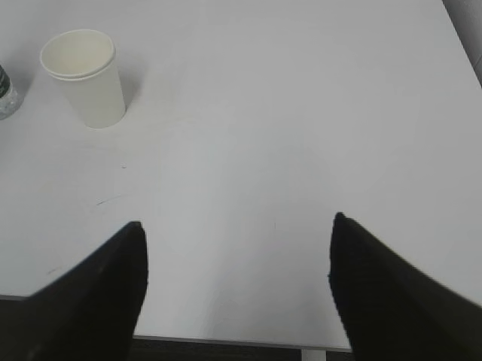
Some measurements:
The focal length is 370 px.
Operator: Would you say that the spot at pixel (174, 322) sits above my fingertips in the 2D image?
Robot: no
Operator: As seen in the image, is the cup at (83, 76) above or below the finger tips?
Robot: above
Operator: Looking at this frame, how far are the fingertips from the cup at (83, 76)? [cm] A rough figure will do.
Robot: 29
